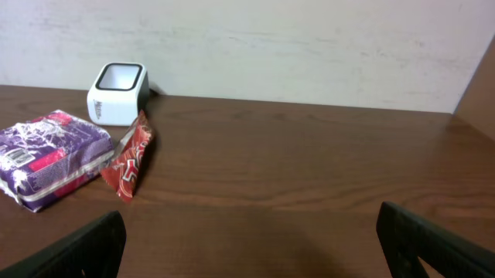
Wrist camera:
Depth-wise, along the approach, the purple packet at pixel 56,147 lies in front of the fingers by 19.7 centimeters.
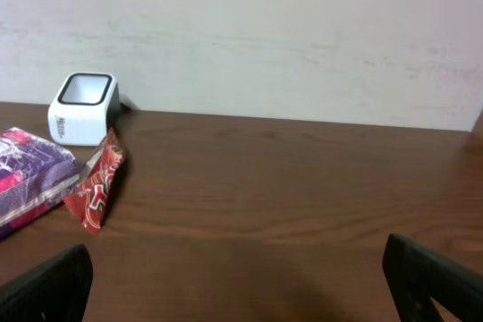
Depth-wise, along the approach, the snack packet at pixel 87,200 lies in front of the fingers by 19.7 centimeters.
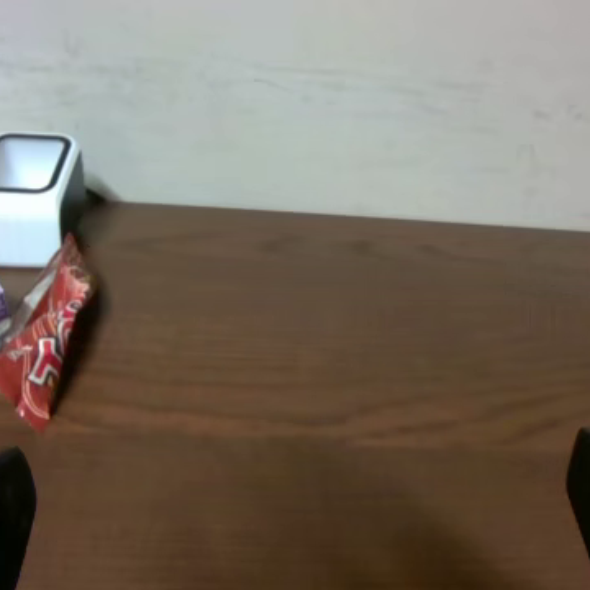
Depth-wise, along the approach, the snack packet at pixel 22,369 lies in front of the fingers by 19.6 centimeters.
